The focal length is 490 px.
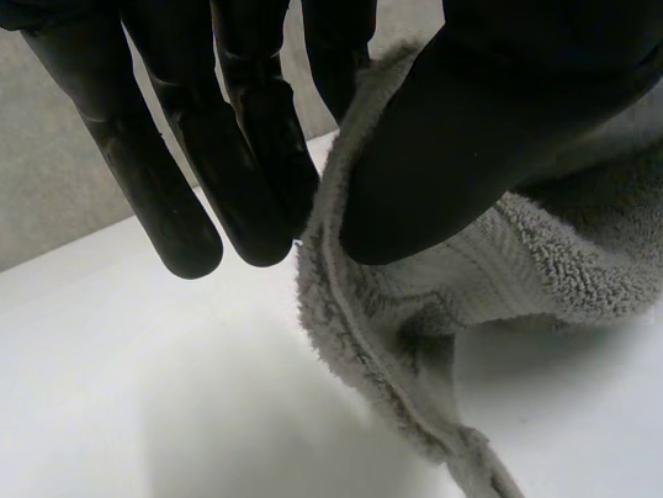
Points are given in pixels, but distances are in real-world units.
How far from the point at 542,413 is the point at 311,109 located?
0.580 m

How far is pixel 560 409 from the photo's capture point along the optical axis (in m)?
0.223

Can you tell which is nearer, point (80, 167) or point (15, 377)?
point (15, 377)

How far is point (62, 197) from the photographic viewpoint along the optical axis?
0.610 metres

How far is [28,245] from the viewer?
0.610 meters

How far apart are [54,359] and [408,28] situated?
646mm

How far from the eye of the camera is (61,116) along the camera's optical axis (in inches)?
22.95

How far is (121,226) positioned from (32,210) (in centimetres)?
10.7

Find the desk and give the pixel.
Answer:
(110, 375)

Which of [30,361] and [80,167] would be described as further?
[80,167]

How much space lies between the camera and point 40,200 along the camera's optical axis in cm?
60.0

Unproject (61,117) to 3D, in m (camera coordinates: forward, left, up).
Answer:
(0.583, 0.329, 0.160)

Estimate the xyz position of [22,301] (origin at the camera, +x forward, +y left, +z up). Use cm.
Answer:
(51.9, 34.0, -5.8)

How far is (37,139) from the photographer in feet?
1.902

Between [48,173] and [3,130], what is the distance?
6.6 cm

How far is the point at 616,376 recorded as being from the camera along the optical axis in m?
0.230

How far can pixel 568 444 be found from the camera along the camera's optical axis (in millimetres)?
207
